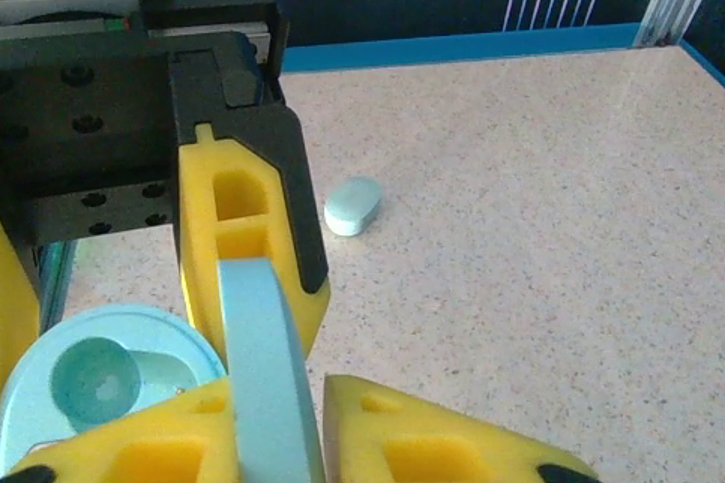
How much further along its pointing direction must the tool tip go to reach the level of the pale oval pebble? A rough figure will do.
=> roughly 15 inches
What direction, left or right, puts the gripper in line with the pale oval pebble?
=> right
